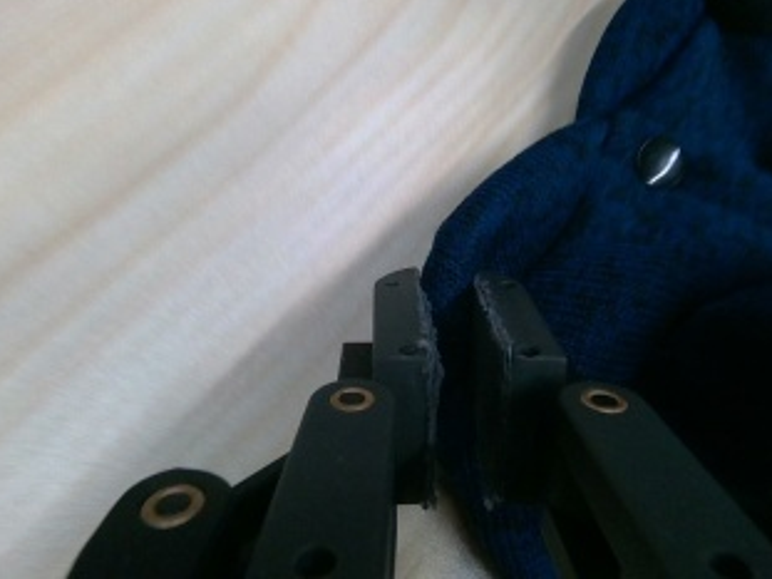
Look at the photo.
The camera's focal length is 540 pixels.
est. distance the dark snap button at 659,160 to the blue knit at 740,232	25mm
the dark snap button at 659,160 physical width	10mm
